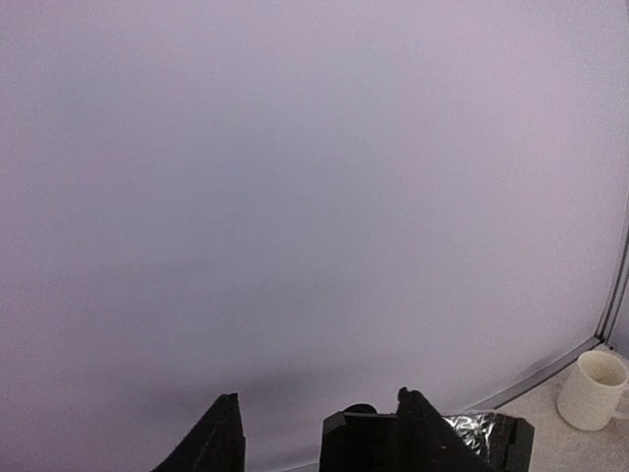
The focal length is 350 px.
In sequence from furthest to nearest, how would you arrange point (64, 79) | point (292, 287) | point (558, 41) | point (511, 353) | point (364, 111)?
point (511, 353)
point (558, 41)
point (292, 287)
point (364, 111)
point (64, 79)

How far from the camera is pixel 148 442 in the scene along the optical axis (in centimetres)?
30.2

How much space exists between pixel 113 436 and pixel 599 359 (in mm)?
660

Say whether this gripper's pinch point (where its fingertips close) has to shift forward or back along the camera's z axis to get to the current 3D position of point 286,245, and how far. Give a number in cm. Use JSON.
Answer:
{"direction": "forward", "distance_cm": 19.8}

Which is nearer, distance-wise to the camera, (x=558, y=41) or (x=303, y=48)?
(x=303, y=48)

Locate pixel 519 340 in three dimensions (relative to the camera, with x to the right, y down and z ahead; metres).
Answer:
(0.311, 0.158, 0.450)

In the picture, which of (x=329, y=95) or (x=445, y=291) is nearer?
(x=329, y=95)

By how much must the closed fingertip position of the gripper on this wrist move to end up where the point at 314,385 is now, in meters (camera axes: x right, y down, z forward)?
(-0.003, 0.106, 0.249)

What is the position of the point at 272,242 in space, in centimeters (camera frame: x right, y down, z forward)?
(-3.5, 0.5, 28.8)

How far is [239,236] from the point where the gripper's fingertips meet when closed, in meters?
0.200

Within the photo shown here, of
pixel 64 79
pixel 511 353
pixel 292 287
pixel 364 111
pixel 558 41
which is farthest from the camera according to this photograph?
pixel 511 353

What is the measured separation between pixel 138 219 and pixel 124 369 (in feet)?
0.474

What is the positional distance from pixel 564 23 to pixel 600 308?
56.0 cm

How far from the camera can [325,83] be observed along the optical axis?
0.264 meters

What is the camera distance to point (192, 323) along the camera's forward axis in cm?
28.4

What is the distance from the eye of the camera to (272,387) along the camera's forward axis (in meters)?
0.328

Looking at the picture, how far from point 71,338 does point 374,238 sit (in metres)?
0.298

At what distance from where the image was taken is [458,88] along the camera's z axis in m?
0.303

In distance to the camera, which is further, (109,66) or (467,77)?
(467,77)

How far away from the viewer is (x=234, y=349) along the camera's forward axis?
0.994ft

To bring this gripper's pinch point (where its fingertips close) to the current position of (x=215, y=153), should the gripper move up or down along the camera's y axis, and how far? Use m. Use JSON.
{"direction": "up", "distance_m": 0.114}

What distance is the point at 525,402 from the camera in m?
0.425

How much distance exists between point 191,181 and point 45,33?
179mm

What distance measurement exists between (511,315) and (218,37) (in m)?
0.475

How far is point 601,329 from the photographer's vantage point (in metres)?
0.563

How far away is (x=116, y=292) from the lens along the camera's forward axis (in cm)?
25.6

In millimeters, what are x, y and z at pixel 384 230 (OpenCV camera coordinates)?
(64, -6, 318)
